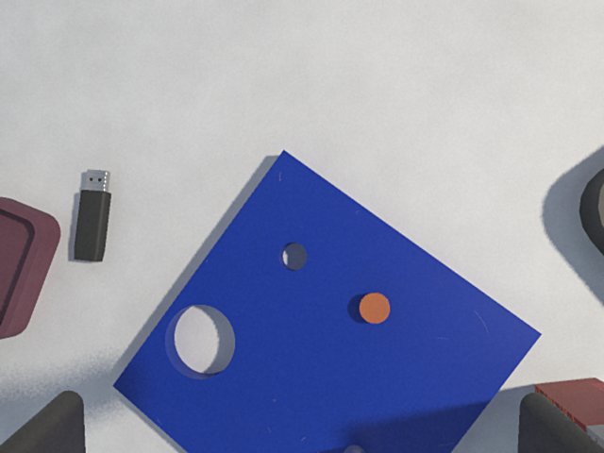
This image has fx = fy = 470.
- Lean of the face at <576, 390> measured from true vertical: 0°
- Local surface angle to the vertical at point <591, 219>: 0°
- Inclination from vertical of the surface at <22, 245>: 90°
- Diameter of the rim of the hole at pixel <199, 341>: 38 millimetres
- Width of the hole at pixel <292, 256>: 15 millimetres
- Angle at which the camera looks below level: 80°
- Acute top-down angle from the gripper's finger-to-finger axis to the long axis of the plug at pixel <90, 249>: 85°
